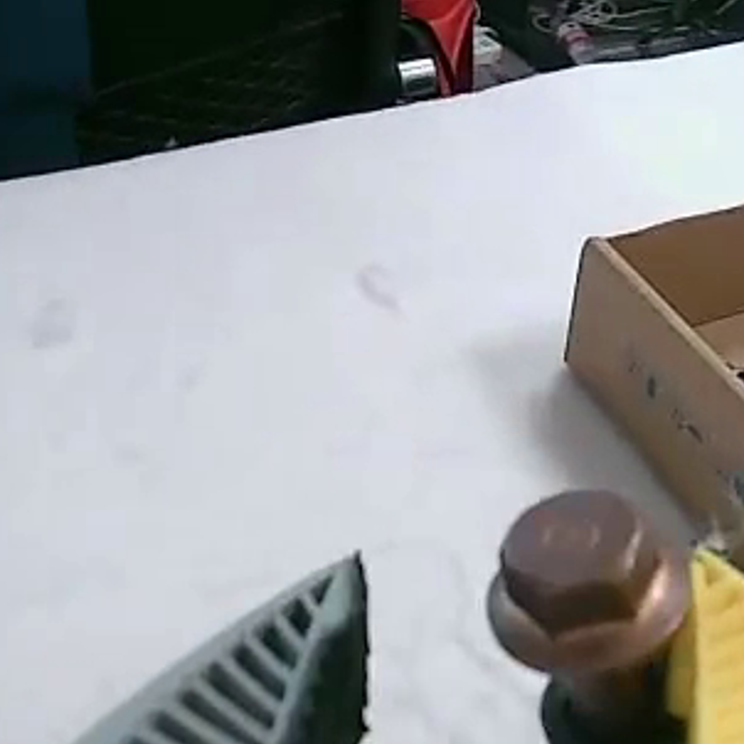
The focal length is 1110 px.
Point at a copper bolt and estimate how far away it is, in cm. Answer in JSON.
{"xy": [592, 597], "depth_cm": 10.5}
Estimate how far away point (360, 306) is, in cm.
40.1
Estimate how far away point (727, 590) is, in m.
0.115
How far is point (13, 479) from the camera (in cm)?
33.0
